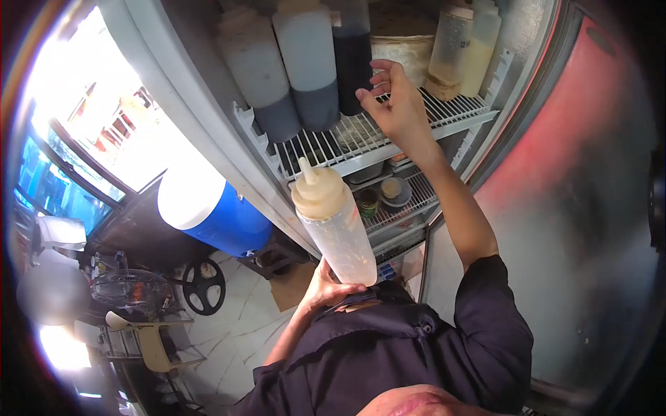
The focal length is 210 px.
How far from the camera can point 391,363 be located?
0.598 ft

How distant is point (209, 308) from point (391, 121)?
6.428ft

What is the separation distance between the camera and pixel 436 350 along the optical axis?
0.181 meters

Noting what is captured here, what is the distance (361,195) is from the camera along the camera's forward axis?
75.0 cm

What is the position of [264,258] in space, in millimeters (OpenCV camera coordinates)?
(-546, 406, 1456)

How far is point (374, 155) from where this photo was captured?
1.127ft

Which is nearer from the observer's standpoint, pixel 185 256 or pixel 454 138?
pixel 454 138

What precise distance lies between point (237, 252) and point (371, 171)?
709 millimetres

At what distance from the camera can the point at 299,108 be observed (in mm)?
343

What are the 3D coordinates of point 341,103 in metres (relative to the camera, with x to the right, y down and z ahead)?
(0.005, -0.187, 0.369)

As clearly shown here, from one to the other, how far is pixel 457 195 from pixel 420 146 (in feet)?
0.276

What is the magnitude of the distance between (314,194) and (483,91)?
50.0cm

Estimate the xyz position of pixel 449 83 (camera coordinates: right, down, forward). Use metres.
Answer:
(0.232, -0.252, 0.354)

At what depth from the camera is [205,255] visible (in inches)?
63.46

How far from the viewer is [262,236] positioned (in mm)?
976

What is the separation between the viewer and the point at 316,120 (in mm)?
363

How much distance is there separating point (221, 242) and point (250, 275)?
2.652ft

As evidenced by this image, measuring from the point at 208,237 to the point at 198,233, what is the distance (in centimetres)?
5.5

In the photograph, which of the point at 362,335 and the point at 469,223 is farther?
the point at 469,223

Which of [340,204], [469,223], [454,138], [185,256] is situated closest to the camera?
[340,204]

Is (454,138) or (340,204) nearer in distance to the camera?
(340,204)

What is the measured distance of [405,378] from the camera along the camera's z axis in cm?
15.2

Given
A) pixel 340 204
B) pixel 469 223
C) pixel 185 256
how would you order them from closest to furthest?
pixel 340 204 < pixel 469 223 < pixel 185 256
